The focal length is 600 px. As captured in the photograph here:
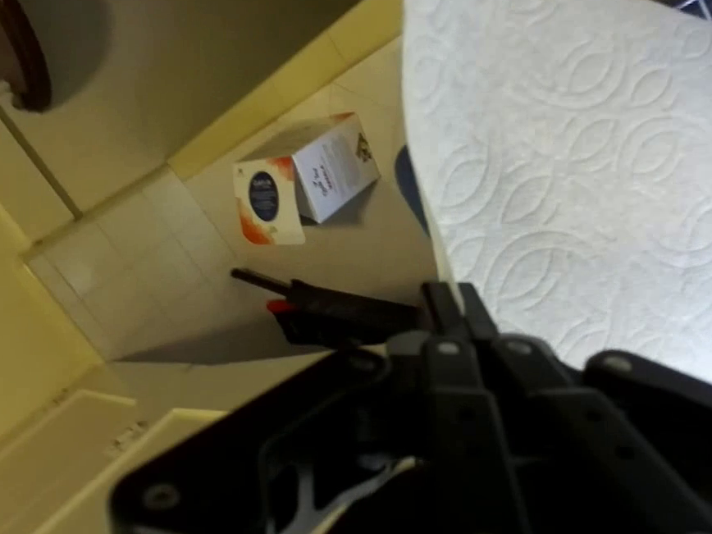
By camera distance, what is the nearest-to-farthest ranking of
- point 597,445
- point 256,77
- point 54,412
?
point 597,445, point 54,412, point 256,77

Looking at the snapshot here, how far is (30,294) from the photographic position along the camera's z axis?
1033mm

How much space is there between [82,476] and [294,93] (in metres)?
0.541

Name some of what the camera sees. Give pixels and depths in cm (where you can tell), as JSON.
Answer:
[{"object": "embossed sheet", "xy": [627, 166]}, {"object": "box", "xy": [331, 166], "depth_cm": 78.1}]

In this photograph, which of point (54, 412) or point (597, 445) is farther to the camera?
point (54, 412)

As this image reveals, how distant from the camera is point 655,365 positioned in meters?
0.123

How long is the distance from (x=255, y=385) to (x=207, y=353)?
2.275 feet

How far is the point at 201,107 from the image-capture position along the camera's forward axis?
1234 mm

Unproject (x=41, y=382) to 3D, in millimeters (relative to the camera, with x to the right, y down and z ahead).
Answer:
(-543, 199, 1023)

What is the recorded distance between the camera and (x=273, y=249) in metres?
1.164

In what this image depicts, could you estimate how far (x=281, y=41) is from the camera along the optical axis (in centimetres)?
134.3

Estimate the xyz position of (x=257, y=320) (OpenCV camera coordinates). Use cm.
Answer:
(-20.5, 11.0, 124.0)

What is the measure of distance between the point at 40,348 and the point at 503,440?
1103 mm

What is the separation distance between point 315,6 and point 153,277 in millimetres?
733

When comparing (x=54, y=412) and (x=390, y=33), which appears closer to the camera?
(x=390, y=33)

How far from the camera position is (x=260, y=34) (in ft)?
4.314

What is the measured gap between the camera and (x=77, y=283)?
41.67 inches

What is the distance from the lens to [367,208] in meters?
0.899
